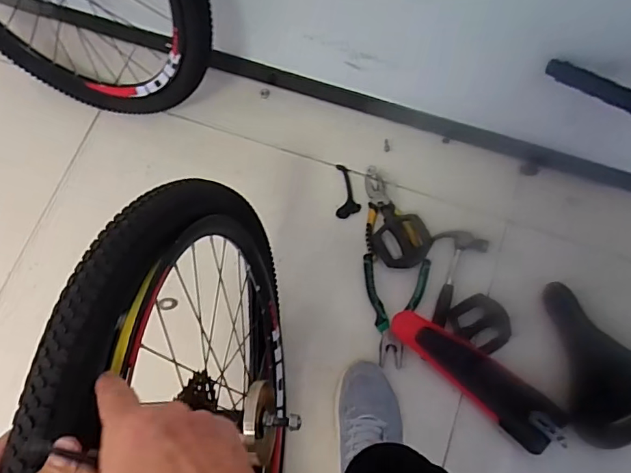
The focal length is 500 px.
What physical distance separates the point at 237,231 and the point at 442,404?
42.8 centimetres

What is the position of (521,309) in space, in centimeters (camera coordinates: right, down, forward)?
(32.8, 11.6, 78.7)

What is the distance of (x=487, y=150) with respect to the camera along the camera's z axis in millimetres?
869

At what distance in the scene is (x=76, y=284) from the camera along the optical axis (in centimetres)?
35.7

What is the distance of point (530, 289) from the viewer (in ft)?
2.598

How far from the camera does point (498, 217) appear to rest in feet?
2.747

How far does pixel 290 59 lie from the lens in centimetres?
82.8

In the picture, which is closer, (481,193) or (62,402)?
(62,402)

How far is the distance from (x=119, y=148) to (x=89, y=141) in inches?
2.31

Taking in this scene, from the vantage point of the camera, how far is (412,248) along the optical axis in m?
0.827

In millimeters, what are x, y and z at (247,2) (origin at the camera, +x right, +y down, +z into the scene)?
(-106, -368, 778)

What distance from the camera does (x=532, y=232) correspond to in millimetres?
811

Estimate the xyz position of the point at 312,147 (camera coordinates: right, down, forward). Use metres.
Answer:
(-0.005, -0.164, 0.916)

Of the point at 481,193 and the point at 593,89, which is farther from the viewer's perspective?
the point at 481,193

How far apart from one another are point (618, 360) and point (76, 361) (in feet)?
2.245

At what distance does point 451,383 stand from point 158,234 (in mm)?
541

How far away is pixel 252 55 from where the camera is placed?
2.735 feet

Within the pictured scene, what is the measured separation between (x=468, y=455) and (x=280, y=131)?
2.090ft

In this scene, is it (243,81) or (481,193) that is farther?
(243,81)

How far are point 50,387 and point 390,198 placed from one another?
643 mm

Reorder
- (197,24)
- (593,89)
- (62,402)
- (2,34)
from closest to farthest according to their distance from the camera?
1. (62,402)
2. (593,89)
3. (197,24)
4. (2,34)

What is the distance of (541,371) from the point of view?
2.432 ft

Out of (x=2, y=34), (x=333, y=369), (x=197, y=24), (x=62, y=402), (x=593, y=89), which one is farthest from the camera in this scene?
(x=2, y=34)
